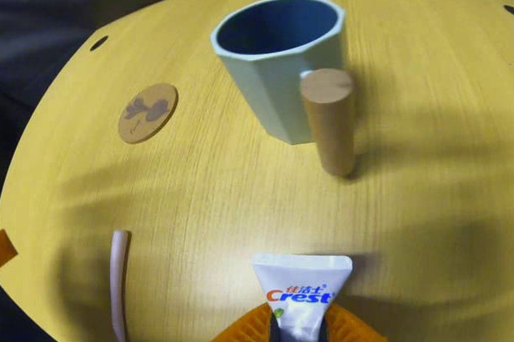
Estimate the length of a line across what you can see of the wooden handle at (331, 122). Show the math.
Physical size ≈ 1.9 cm
Edges: (309, 123), (353, 122)
Size in pixels = sqrt((353 - 309)^2 + (123 - 122)^2) = 44 px
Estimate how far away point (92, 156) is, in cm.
25.2
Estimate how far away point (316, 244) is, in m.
0.180
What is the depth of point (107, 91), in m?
0.287
